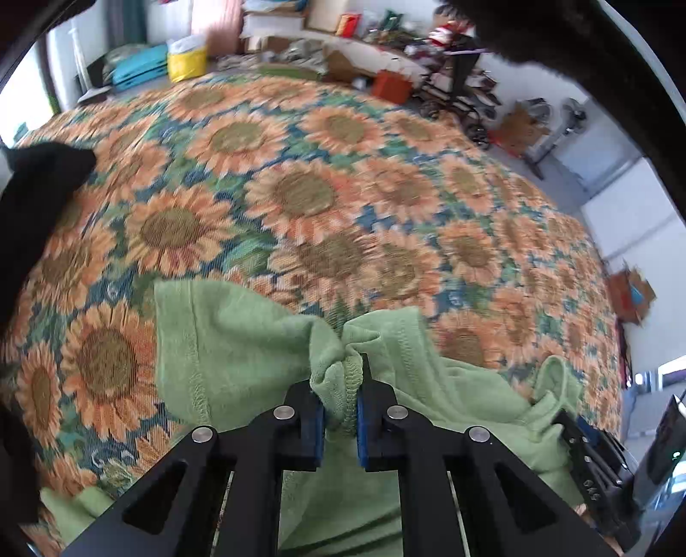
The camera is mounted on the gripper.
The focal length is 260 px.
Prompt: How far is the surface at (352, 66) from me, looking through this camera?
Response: 51.0 inches or so.

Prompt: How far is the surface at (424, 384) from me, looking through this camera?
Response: 5.9 inches or so.

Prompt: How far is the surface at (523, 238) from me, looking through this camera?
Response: 10.8 inches or so.

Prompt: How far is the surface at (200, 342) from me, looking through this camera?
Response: 4.4 inches or so.

